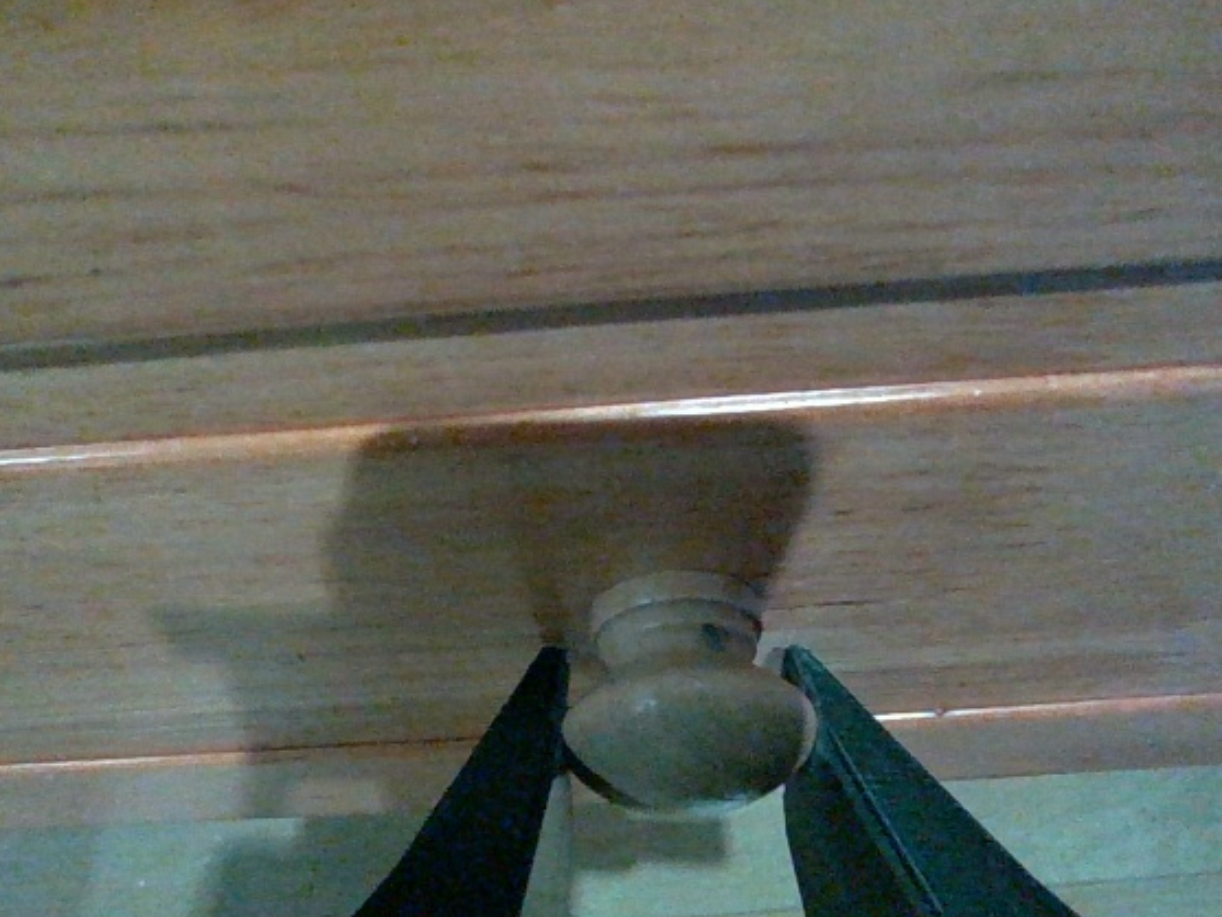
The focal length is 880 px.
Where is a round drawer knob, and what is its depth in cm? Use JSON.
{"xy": [687, 718], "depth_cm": 7.8}
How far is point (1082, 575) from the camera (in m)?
0.09
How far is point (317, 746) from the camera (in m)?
0.12
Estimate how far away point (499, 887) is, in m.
0.07
